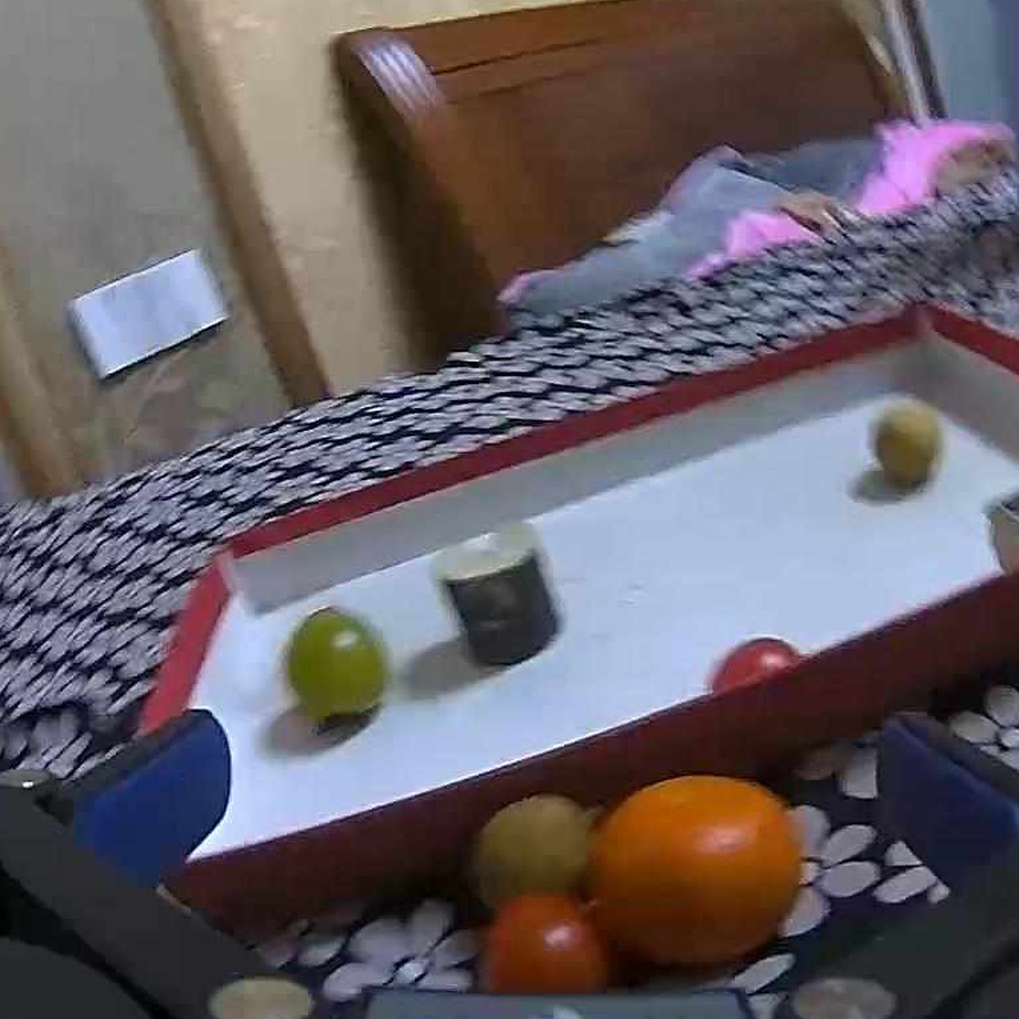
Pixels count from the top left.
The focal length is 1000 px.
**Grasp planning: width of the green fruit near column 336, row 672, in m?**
0.032 metres

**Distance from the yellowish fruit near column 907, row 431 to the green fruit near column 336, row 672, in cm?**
20.6 centimetres

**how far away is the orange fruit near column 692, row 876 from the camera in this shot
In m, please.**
0.173 metres

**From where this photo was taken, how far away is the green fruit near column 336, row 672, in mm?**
295 millimetres

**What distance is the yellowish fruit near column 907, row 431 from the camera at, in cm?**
32.9 centimetres

